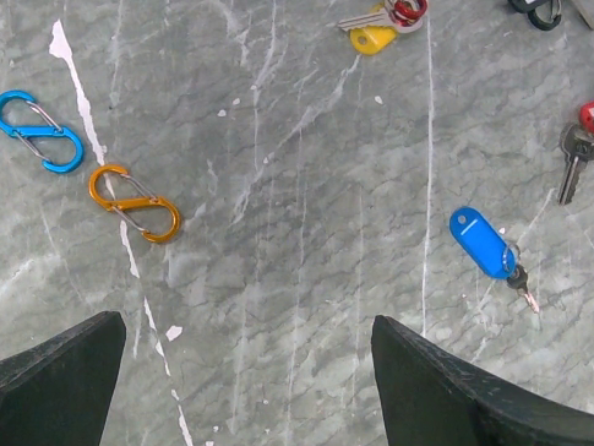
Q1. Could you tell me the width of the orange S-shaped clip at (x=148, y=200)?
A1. 0.8 inches

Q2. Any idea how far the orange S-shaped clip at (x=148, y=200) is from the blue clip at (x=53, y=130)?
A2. 2.3 inches

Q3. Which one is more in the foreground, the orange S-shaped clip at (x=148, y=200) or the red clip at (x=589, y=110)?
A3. the orange S-shaped clip

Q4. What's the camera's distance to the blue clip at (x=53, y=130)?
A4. 9.5 inches

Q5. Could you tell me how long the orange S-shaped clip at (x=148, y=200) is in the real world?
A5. 2.0 inches

